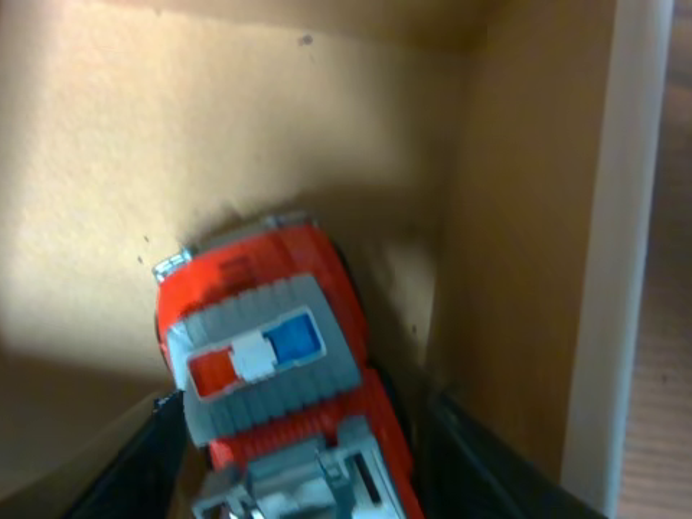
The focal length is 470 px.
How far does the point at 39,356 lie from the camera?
15.9cm

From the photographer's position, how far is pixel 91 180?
0.164 metres

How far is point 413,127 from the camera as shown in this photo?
17.7 cm

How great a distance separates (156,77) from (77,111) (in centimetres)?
3.2

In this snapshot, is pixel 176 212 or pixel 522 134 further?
pixel 176 212

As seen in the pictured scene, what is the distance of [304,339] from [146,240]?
3.58 inches

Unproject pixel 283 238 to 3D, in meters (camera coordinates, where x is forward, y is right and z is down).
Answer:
(0.128, -0.017, -0.006)

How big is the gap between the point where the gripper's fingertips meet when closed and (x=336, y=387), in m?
0.014

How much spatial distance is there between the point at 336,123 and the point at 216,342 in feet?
0.334

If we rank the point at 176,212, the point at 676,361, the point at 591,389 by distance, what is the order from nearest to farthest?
the point at 591,389
the point at 176,212
the point at 676,361

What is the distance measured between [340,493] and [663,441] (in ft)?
0.495

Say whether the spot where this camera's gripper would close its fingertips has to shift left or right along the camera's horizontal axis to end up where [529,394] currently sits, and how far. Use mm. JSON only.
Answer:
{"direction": "right", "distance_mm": 48}

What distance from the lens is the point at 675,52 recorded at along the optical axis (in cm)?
19.2

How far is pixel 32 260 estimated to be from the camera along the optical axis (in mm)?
161

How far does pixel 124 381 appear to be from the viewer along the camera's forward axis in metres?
0.162

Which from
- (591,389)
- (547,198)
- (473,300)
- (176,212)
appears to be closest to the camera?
(591,389)

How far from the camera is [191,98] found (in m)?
0.169

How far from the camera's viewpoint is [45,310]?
0.160 meters

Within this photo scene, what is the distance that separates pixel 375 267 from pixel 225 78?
0.090 metres

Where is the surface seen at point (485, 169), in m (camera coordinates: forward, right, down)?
(0.150, 0.043, -0.028)

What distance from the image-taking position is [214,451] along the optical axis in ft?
0.324

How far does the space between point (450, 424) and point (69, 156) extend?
0.524ft

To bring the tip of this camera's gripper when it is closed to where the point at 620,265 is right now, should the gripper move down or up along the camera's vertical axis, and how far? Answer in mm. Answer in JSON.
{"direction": "up", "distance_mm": 33}

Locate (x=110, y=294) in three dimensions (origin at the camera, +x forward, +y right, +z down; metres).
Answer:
(0.163, -0.086, 0.013)

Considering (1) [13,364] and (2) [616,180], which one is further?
(1) [13,364]

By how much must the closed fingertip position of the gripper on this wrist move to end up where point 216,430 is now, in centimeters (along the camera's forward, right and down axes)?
(0.5, -1.8, 0.3)

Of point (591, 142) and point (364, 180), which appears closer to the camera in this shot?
point (591, 142)
